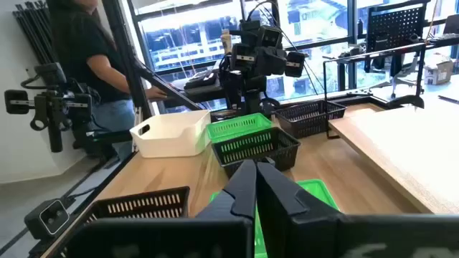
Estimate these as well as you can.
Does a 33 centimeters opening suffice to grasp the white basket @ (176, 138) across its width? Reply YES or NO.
YES
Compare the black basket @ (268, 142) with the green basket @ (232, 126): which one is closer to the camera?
The black basket sits closer.
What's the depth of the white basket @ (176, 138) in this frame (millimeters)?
578 millimeters.
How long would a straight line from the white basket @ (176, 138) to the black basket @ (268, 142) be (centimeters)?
Best guess: 22.7 centimeters.
